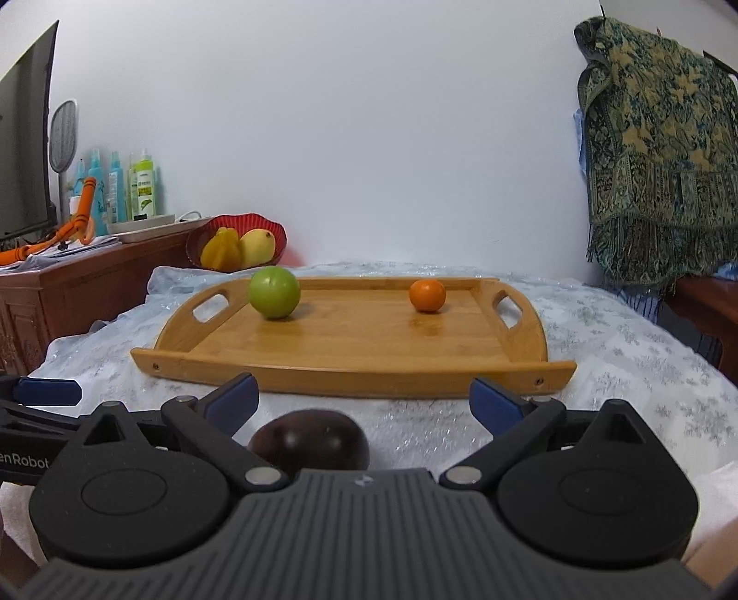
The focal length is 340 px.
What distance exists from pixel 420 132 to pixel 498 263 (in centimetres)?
35.3

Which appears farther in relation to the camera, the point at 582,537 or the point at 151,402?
the point at 151,402

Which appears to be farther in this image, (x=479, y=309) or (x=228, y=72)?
(x=228, y=72)

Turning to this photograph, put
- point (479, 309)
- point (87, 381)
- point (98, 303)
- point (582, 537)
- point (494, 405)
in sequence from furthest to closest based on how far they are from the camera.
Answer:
point (98, 303) → point (479, 309) → point (87, 381) → point (494, 405) → point (582, 537)

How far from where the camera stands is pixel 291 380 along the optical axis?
252 mm

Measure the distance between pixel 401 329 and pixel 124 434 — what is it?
1.001 feet

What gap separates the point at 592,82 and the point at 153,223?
1.03 metres

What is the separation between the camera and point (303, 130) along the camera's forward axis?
747mm

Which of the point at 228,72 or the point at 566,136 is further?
the point at 228,72

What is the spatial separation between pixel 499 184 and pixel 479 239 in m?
0.14

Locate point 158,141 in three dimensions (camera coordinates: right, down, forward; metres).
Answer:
(-0.611, -0.456, 0.804)

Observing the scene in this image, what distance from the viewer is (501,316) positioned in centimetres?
38.0

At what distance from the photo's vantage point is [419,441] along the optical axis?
0.681 feet

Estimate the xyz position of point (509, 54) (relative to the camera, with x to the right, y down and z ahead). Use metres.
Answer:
(0.338, -0.568, 0.609)

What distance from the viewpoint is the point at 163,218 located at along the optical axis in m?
0.63

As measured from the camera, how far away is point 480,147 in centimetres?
69.5

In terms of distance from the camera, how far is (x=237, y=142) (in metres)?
0.78

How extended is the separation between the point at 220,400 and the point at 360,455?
84 mm

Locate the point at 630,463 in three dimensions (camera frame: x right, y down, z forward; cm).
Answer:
(5.5, 3.5, 4.9)

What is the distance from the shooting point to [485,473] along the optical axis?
5.8cm

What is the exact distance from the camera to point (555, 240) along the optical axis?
2.373ft

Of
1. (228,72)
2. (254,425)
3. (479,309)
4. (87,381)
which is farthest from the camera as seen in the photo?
(228,72)

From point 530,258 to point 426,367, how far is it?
0.63 meters
